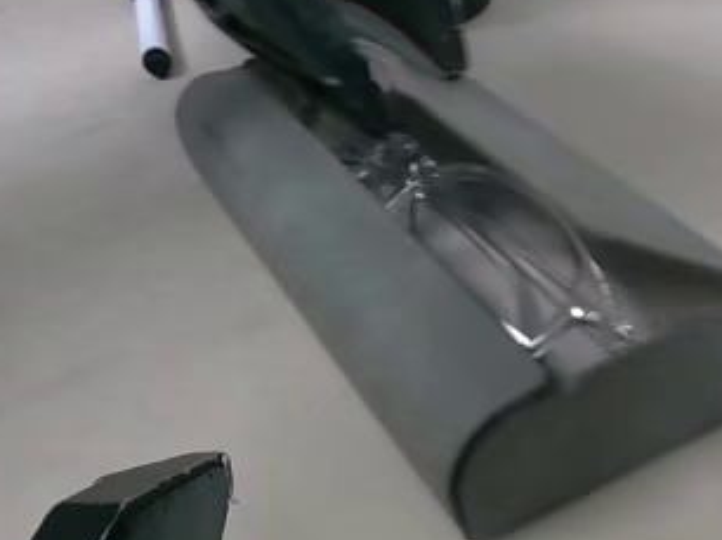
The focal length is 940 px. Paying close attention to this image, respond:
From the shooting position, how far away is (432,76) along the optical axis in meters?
0.210

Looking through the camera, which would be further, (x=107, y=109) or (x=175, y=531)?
(x=107, y=109)

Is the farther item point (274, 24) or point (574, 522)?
point (274, 24)

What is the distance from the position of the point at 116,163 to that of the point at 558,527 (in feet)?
0.553

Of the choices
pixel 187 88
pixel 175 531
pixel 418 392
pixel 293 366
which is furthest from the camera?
pixel 187 88

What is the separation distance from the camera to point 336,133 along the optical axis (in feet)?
0.642

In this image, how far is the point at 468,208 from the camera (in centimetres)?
17.0

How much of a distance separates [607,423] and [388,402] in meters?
0.035

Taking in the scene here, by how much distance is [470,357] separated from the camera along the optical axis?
0.140 m

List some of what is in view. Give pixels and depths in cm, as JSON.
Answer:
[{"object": "case", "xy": [395, 338], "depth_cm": 15.1}]

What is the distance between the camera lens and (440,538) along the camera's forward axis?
14.7cm

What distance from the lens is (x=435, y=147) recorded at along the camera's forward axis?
0.185 meters

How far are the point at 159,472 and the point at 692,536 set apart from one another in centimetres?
8.8

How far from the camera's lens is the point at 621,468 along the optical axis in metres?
0.150

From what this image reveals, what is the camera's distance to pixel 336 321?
0.539 ft

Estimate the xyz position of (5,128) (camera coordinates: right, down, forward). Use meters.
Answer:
(-0.105, -0.041, 0.291)

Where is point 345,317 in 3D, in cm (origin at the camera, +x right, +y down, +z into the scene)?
(-0.2, 0.9, 16.2)

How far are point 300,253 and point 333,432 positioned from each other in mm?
34
